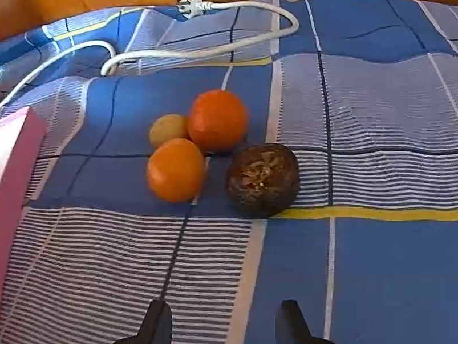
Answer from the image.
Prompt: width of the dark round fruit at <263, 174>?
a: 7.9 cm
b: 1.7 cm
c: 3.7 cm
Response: c: 3.7 cm

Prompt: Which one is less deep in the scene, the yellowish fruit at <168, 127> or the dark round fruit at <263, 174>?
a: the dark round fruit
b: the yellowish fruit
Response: a: the dark round fruit

